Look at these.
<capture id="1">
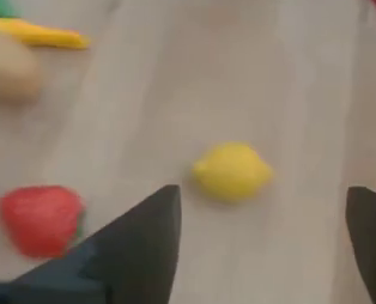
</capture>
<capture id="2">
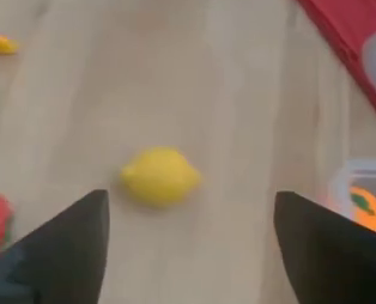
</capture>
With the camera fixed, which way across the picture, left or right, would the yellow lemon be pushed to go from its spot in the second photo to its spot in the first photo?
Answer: right
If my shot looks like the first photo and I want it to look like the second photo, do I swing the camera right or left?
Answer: right
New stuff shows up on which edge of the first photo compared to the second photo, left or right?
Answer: left
